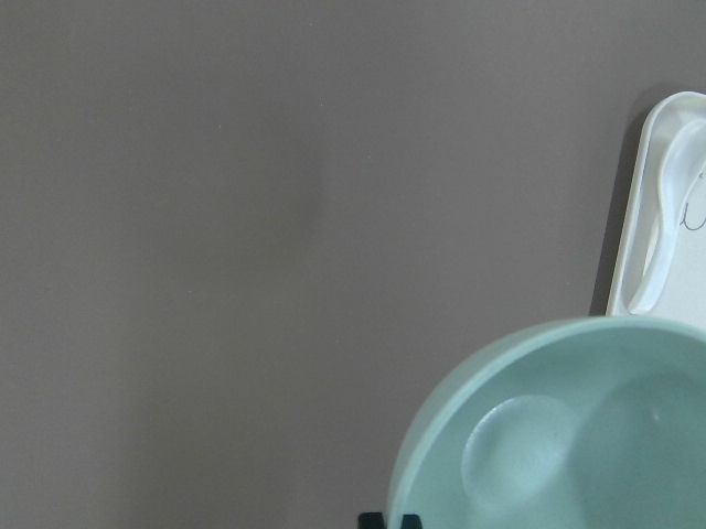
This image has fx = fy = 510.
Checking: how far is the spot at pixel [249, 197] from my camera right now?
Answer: 331 mm
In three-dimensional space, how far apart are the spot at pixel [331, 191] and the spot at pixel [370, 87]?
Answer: 72 mm
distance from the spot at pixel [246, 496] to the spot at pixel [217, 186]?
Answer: 213 mm
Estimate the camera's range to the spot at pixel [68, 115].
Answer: 303 mm
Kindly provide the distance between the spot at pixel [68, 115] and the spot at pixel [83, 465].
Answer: 220 mm
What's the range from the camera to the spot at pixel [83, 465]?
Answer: 330 mm
